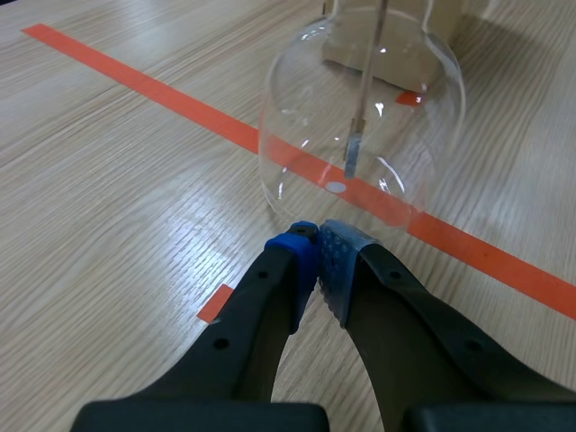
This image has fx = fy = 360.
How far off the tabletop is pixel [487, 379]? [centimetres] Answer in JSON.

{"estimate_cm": 9.4}

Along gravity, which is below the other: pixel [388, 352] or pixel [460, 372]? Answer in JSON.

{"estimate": "pixel [388, 352]"}

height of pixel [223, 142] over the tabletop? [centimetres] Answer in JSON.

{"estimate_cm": 0.0}

